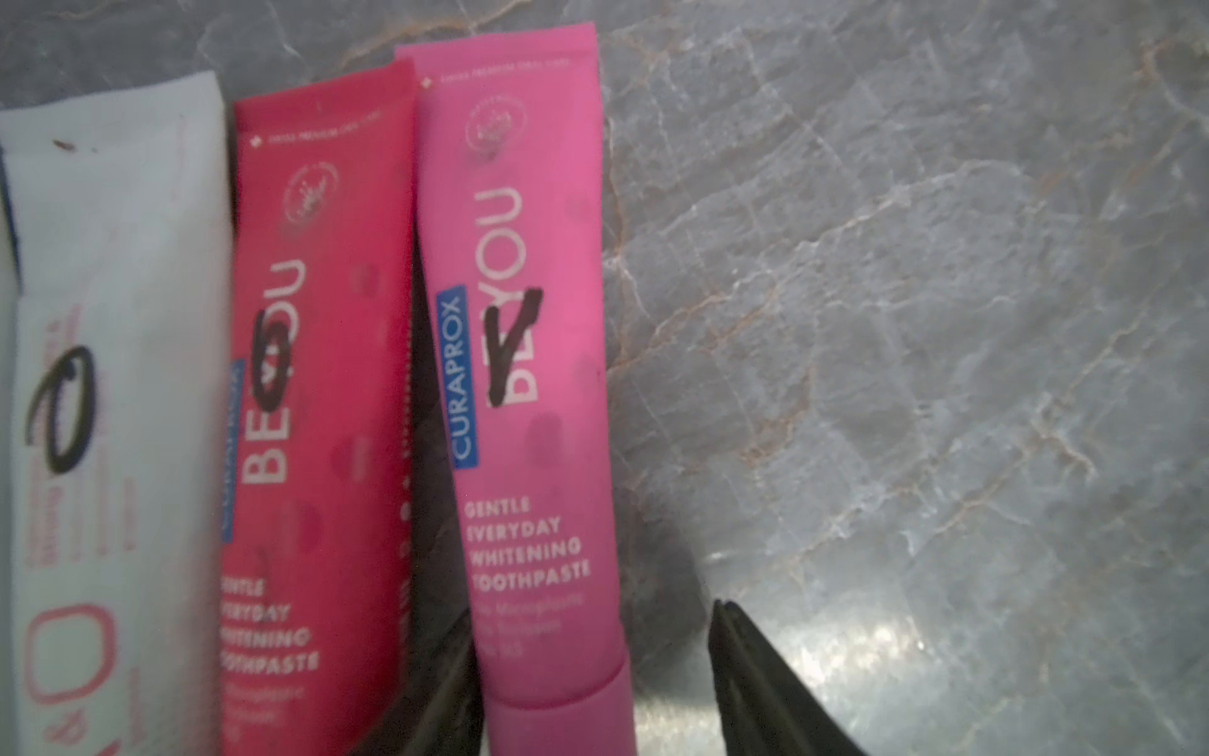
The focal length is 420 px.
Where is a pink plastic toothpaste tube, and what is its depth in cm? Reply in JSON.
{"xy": [510, 116], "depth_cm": 8.8}
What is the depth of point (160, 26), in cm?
10.1
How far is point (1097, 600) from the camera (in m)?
0.105
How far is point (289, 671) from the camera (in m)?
0.073
